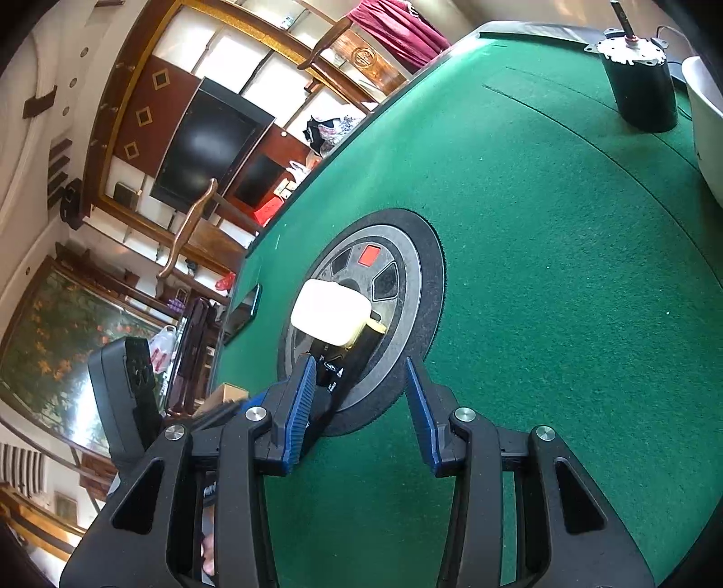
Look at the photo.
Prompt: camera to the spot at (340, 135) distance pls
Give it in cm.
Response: Roughly 151.6 centimetres from the viewpoint.

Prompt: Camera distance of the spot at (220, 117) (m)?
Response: Estimated at 1.566 metres.

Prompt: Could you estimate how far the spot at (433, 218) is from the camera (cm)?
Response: I'd estimate 21.7 centimetres.

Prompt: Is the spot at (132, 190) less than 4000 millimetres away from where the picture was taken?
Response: Yes.

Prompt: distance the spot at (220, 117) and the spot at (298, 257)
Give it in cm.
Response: Best guess: 193.1 centimetres.

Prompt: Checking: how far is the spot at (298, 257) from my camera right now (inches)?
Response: Roughly 16.2 inches.

